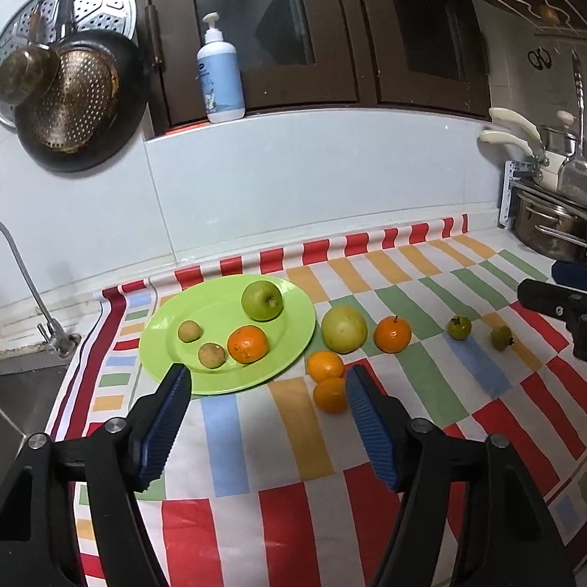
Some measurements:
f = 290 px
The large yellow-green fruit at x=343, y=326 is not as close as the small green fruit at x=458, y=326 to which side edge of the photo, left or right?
right
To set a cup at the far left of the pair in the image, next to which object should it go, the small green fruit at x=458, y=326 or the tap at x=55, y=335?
the tap
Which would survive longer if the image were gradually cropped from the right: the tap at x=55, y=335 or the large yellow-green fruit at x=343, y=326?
the tap
